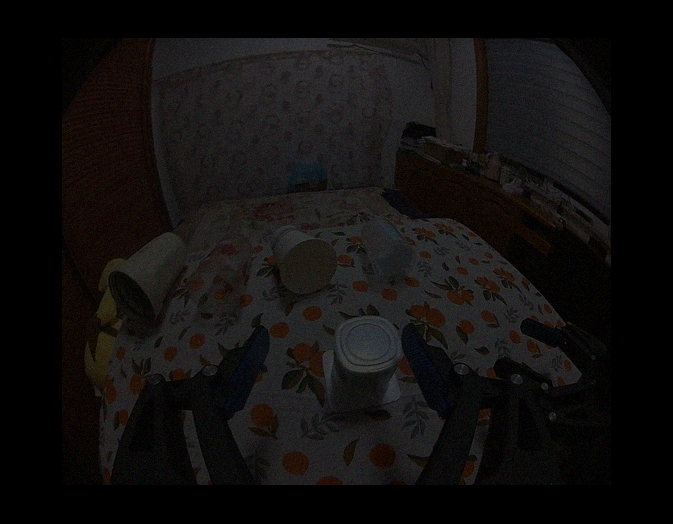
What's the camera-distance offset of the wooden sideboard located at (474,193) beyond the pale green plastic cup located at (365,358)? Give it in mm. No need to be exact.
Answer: 1067 millimetres.
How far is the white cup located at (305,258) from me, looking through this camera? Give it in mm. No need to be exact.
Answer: 230 millimetres.
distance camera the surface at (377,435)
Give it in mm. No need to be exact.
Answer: 129 millimetres.
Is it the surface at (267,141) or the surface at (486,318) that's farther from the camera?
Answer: The surface at (267,141).
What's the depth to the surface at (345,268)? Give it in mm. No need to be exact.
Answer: 295 millimetres.
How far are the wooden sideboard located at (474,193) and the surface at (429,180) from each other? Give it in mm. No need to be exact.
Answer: 537 millimetres.
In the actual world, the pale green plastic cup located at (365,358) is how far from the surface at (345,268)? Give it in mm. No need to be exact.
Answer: 179 millimetres.
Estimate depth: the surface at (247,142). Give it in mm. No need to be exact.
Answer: 1581 millimetres.
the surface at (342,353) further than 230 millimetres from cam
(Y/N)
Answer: N.
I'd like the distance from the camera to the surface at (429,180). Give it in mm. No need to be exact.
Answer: 1640 millimetres.
